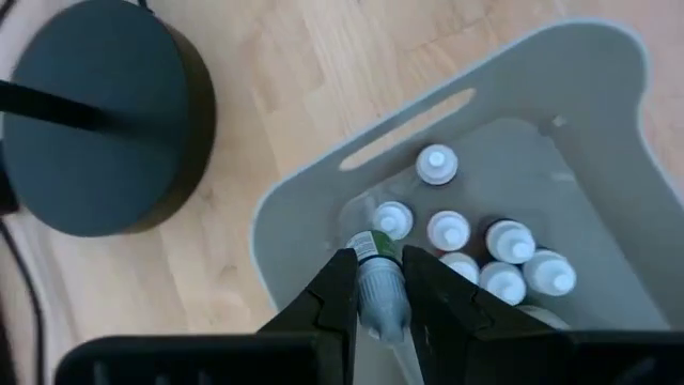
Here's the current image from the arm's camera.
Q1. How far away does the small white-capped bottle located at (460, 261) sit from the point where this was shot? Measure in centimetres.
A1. About 14.3 centimetres

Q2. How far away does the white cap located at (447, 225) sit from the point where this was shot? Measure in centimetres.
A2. About 14.5 centimetres

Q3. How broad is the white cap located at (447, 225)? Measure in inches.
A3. About 0.7 inches

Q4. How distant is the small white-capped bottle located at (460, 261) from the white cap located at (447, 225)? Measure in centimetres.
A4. About 1.6 centimetres

